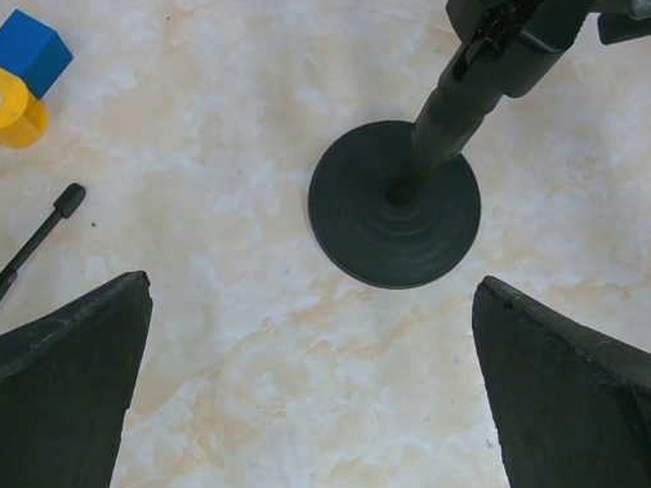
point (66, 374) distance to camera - 10.0 cm.
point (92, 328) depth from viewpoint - 11.1 cm.
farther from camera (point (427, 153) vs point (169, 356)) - Point (169, 356).
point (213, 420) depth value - 32.7 cm.
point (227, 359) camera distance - 33.5 cm.
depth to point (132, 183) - 35.3 cm.
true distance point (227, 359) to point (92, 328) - 22.9 cm.
